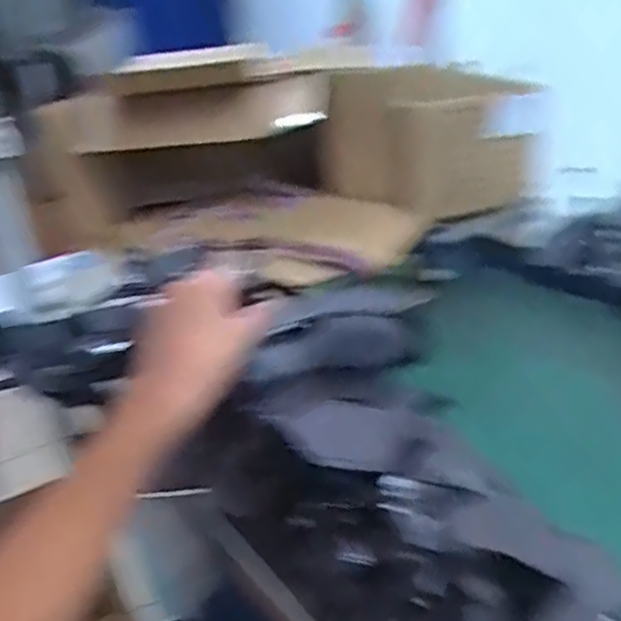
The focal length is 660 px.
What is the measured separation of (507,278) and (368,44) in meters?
1.580

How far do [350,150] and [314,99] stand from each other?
12.5 cm

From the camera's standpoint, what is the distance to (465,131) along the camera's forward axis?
121.0cm

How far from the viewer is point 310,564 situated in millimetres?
566

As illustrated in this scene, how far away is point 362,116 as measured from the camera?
1270mm

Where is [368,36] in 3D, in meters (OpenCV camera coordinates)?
(0.201, -0.951, 2.311)

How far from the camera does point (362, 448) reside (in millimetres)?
542

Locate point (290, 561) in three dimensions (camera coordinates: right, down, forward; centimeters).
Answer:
(-1.8, 21.7, 57.4)

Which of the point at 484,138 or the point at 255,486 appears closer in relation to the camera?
the point at 255,486

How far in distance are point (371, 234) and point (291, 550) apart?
0.829 m

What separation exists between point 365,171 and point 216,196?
15.42 inches

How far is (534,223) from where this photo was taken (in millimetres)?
1218

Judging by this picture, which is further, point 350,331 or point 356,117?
point 356,117

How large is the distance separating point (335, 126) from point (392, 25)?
4.128 feet

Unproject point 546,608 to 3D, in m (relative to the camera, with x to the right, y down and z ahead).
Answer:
(0.183, 0.231, 0.515)

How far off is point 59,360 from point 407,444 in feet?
1.337

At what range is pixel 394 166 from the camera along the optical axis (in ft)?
4.384

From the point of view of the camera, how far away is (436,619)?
49.8 cm

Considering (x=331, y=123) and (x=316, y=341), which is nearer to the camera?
(x=316, y=341)

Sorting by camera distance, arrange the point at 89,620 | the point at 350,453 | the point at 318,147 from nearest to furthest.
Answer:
the point at 350,453 → the point at 89,620 → the point at 318,147

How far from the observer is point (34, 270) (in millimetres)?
1258

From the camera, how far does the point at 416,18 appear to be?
2.454m

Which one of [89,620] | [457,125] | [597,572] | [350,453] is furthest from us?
[457,125]
